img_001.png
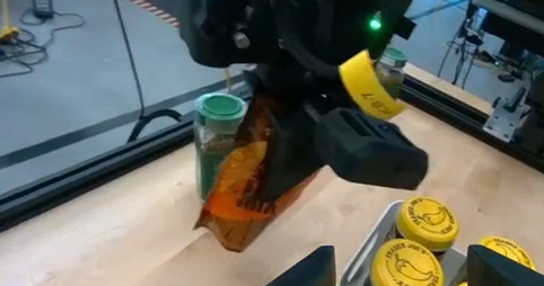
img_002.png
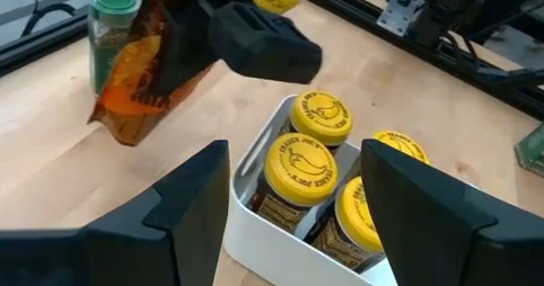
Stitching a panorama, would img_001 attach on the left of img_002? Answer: yes
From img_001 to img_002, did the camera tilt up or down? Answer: down
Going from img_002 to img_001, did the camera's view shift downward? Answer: no
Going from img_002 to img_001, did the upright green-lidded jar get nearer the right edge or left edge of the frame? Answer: right edge
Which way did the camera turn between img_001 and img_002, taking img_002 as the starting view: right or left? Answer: left
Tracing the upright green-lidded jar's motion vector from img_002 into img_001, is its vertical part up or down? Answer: down
